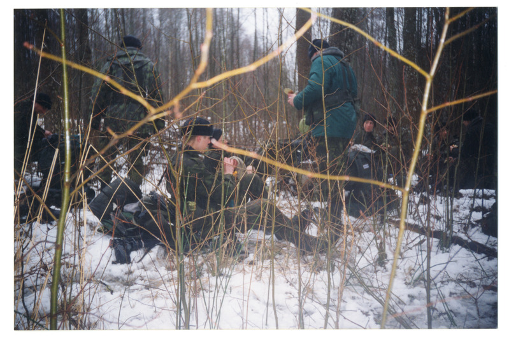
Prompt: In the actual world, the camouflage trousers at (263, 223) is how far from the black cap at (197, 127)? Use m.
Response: 0.88

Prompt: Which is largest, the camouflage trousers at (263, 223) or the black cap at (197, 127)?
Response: camouflage trousers

